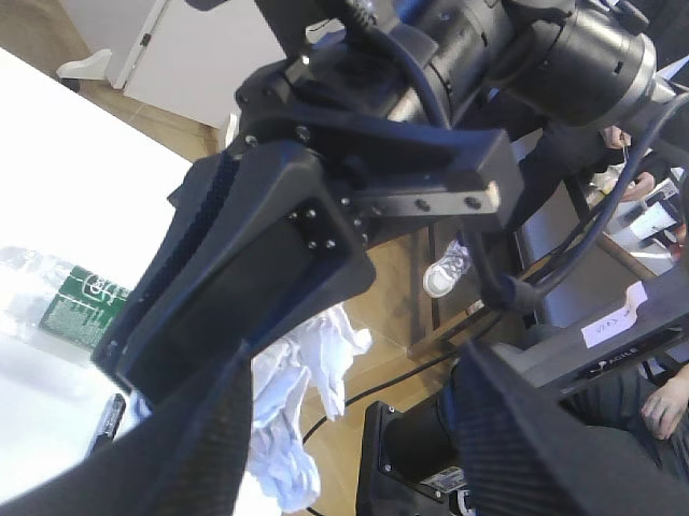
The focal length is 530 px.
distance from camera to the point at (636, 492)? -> 0.064 metres
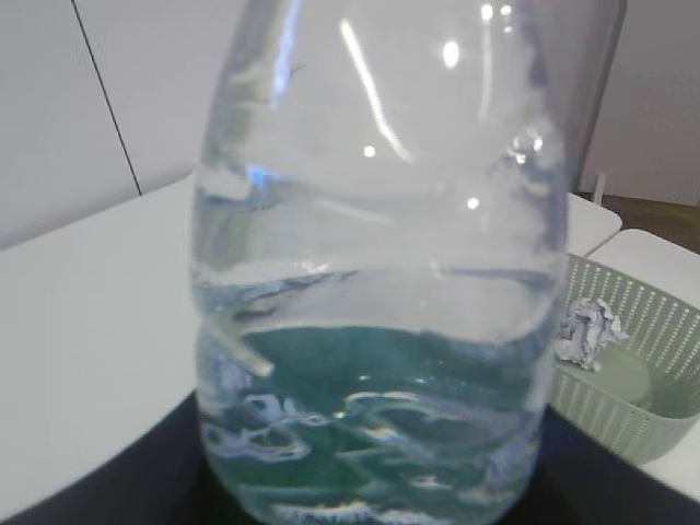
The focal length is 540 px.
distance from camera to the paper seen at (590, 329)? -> 0.559 metres
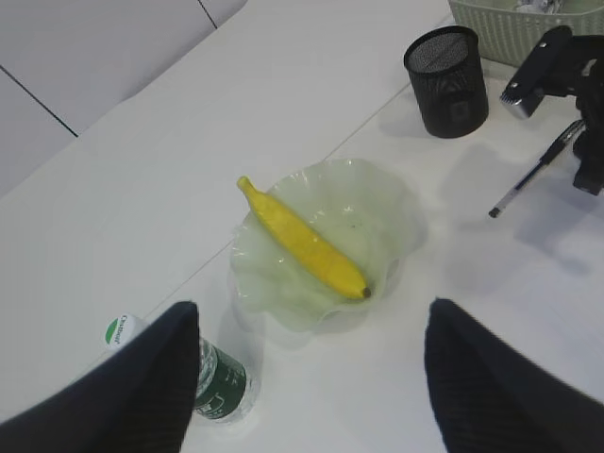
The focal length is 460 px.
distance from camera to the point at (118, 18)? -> 0.974 metres
